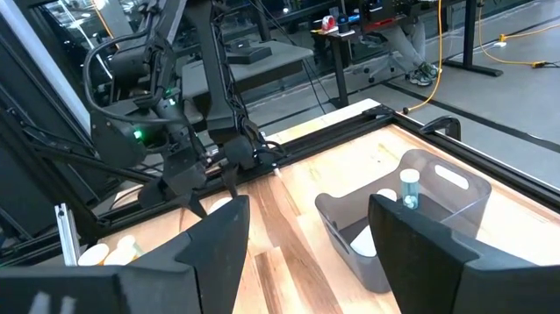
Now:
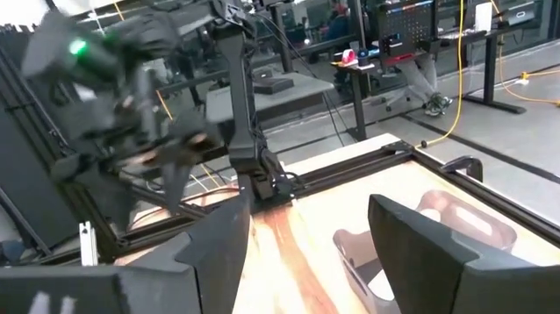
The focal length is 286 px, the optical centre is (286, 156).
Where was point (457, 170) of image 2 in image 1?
[436, 131]
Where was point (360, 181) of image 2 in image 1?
[342, 146]
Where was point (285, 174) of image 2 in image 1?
[267, 144]
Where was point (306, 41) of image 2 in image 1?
[285, 10]
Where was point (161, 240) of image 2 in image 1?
[144, 218]
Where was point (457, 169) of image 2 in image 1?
[436, 130]
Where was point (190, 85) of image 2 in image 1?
hidden
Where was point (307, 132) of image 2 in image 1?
[290, 104]
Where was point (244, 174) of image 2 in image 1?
[224, 145]
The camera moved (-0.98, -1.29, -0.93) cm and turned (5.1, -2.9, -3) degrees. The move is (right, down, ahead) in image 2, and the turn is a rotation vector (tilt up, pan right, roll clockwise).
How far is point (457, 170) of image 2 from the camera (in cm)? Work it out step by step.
In image 1: (436, 131)
Lens distortion: small
With the camera's turn undone = (436, 131) rotated by (-5.1, 2.9, 3) degrees = (455, 165)
Shift in y = 165 - 170 = -5 px, too small to triangulate
Depth ≈ 57.2 cm
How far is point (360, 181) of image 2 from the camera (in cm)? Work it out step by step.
In image 1: (342, 146)
Lens distortion: small
With the camera's turn undone = (342, 146) rotated by (-5.1, 2.9, 3) degrees = (357, 175)
Shift in y = 175 - 181 = -6 px, too small to triangulate
Depth ≈ 66.1 cm
